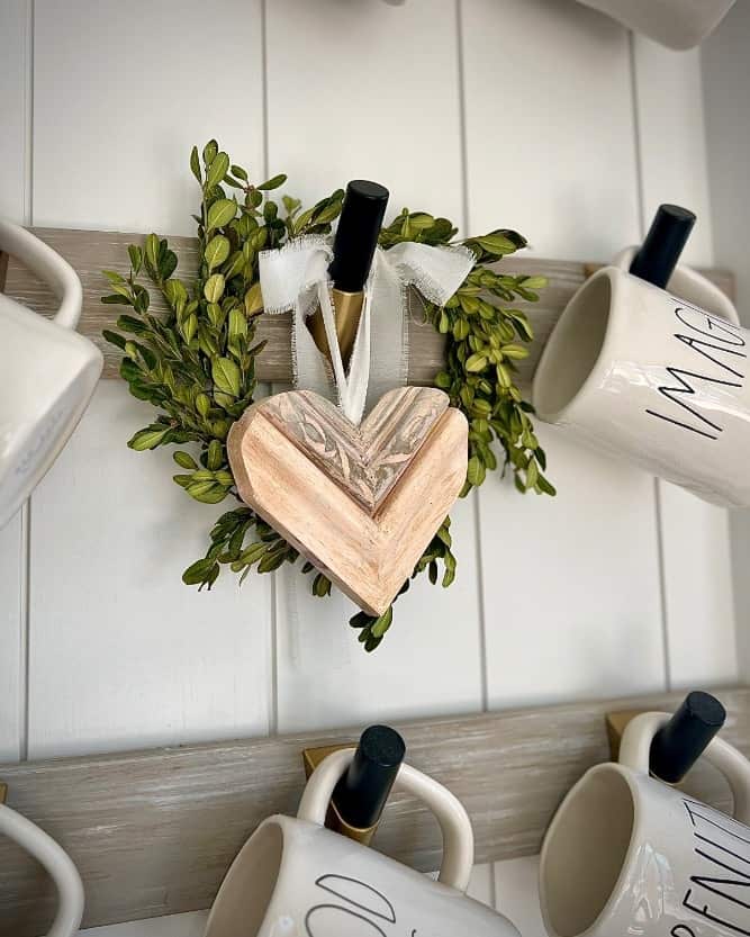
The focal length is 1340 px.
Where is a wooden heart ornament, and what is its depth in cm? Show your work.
Position in the image: (353, 481)
Opposite edges: (229, 452), (450, 504)
Span in pixels = √((450 - 229)² + (504 - 452)²) = 227 px
Actual span ≈ 10.8 cm
Distance = focal length × actual span / span in pixels = 1340 × 10.8 / 227 = 63.8 cm
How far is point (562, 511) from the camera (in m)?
0.771
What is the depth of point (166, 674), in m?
0.685
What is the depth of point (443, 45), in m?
0.770
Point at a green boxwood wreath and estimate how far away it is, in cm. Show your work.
Position in the image: (227, 352)
Opposite edges: (106, 298), (529, 415)
Span in pixels = √((529 - 106)² + (415 - 298)²) = 439 px
Actual span ≈ 21.9 cm
Distance = focal length × actual span / span in pixels = 1340 × 21.9 / 439 = 66.8 cm
